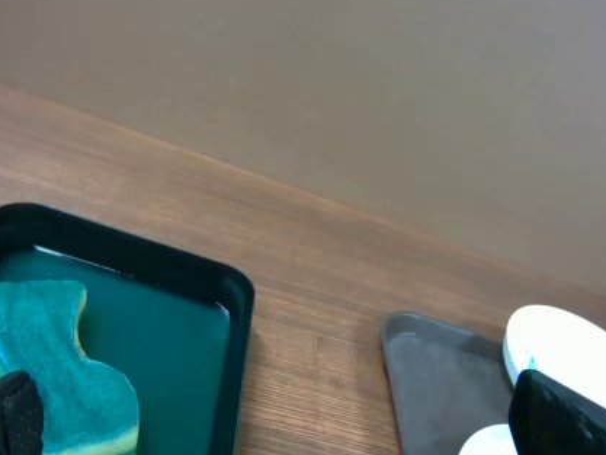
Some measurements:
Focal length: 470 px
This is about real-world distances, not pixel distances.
What's the as-the-crow-flies distance from pixel x=170, y=86 to pixel x=365, y=279? Answer: Close to 32.4 centimeters.
Which has more distance from the camera: pixel x=124, y=445 or pixel x=536, y=102? Answer: Pixel x=536, y=102 is deeper.
Who's farther from the camera here, pixel x=452, y=226 or pixel x=391, y=54? Answer: Pixel x=452, y=226, it's more distant.
depth from camera for pixel x=170, y=86 Answer: Its depth is about 56.2 centimeters.
Can you tell how far pixel x=276, y=186 is from the camera? Answer: 60.6 centimeters or so.
At what distance from the camera does pixel x=365, y=279 appear? Answer: That's 49.6 centimeters.
